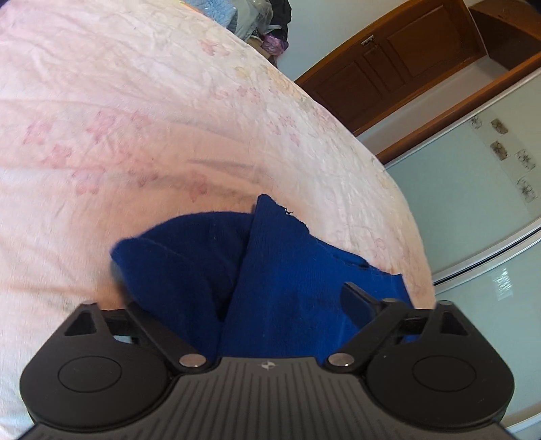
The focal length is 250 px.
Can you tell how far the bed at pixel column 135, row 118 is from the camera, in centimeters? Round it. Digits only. 16
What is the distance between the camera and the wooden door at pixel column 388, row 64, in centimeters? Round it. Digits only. 181
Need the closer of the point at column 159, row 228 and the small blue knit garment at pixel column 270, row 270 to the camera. point at column 159, row 228
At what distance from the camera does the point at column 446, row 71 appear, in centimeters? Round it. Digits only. 172
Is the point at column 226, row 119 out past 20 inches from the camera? No
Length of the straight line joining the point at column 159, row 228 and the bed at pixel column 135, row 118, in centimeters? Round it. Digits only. 10
